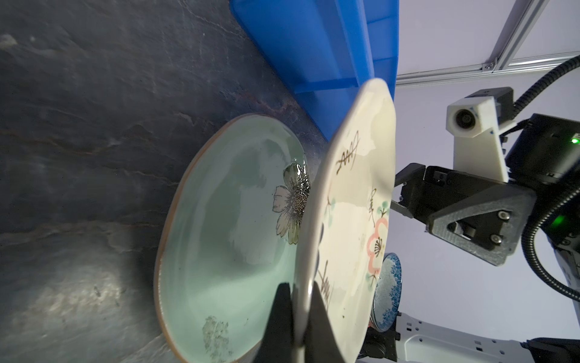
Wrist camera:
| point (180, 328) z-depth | 126 mm |
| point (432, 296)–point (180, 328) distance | 767 mm |
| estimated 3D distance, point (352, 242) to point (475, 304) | 712 mm |
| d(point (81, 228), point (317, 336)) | 115 mm |
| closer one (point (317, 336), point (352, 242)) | point (317, 336) |
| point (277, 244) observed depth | 238 mm |
